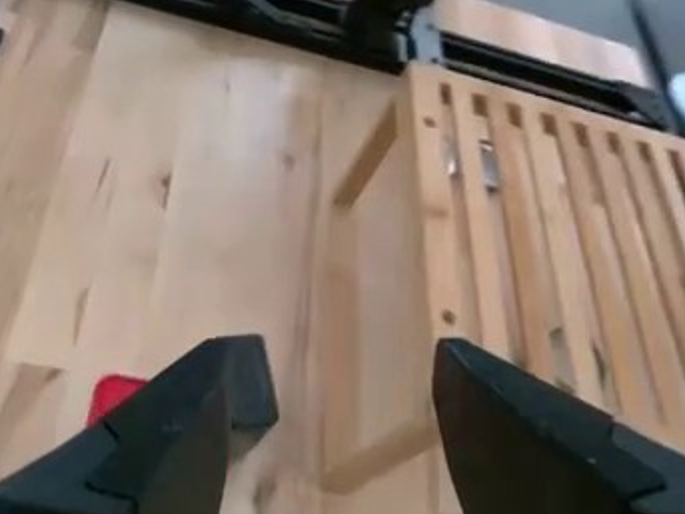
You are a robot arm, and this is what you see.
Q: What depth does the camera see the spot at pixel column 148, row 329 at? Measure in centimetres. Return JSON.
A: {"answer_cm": 45.0}
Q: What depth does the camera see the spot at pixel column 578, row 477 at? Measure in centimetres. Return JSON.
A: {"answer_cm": 6.8}
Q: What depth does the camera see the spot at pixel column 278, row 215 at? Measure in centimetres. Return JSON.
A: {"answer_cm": 54.1}
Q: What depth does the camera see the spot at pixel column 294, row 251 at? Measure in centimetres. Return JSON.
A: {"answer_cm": 52.9}
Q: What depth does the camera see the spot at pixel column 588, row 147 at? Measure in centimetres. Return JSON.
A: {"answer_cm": 45.3}
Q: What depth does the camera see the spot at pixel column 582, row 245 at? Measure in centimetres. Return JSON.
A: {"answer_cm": 39.2}
